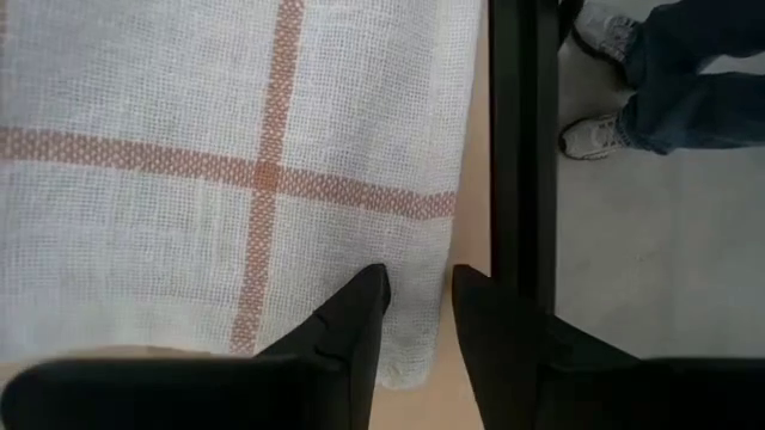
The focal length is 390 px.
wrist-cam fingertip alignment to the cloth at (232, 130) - Left 4.9 cm / up 4.3 cm
